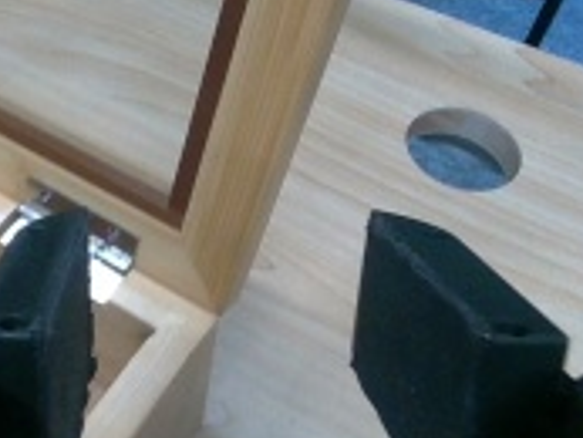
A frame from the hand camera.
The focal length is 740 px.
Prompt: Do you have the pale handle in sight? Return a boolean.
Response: False

